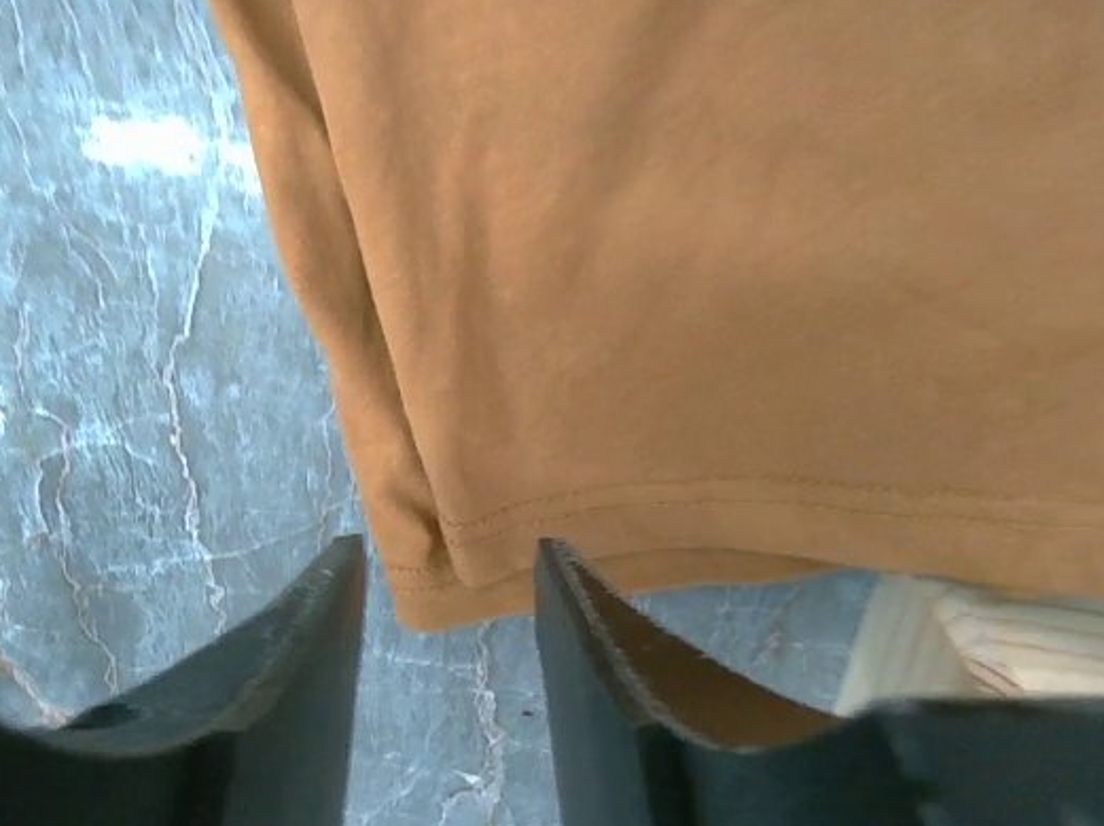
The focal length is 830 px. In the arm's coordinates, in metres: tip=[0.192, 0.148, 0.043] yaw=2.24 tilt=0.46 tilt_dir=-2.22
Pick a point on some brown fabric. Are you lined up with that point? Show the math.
Brown fabric: pixel (715, 257)
Going straight down, the gripper lands at: (464, 503)
Offset right in the picture ≈ 0.046 m
Offset up in the picture ≈ 0.049 m
Picture right, in the arm's axes = (cos(yaw), sin(yaw)) = (cos(2.24), sin(2.24)) = (-0.620, 0.784)
Picture up, in the arm's axes = (-sin(yaw), cos(yaw)) = (-0.784, -0.620)
Move = offset right · picture right + offset up · picture up = 0.046 · (-0.620, 0.784) + 0.049 · (-0.784, -0.620) = (-0.067, 0.006) m
New position = tip + move = (0.192, 0.148) + (-0.067, 0.006) = (0.125, 0.154) m
Distance to move = √((-0.067)² + 0.006²) = 0.067 m
Lined up (within 0.02 m)? 0.067 ≥ 0.02, so no
